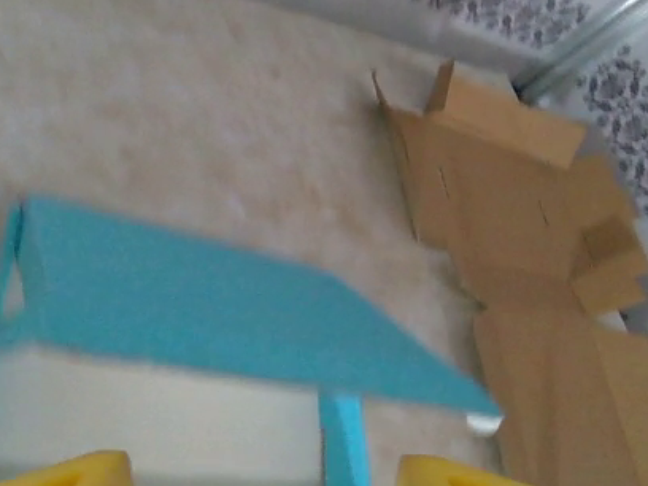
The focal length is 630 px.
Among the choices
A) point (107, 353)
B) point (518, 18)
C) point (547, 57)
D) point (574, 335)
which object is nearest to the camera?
point (107, 353)

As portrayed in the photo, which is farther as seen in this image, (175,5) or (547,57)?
(547,57)

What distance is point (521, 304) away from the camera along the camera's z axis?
554mm

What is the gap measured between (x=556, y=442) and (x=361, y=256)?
0.210 metres

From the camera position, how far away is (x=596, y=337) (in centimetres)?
59.8

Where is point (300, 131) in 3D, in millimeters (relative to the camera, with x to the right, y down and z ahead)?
(-19, -88, 496)

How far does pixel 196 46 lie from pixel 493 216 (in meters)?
0.314

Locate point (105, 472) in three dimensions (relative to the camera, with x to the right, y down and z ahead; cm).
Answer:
(-2.9, 3.0, 7.9)

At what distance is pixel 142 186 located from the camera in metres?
0.378

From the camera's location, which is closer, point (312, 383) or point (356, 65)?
point (312, 383)

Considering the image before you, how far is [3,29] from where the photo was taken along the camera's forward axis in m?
0.369

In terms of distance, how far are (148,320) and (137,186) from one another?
18.8 cm

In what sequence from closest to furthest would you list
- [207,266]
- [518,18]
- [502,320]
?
[207,266] → [502,320] → [518,18]

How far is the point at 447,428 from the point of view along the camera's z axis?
0.439 m

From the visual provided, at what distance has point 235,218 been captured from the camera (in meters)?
0.412

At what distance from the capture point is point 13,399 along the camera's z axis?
0.276 m

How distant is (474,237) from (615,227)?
0.656 ft

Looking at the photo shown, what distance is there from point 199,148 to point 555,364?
344 millimetres

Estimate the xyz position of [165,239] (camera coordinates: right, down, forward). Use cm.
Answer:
(-8.5, -0.2, 33.2)

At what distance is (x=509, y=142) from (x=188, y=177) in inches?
15.64

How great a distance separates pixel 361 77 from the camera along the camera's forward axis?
1.918 feet

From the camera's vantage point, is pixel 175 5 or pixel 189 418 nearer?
pixel 189 418

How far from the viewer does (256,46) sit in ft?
1.680
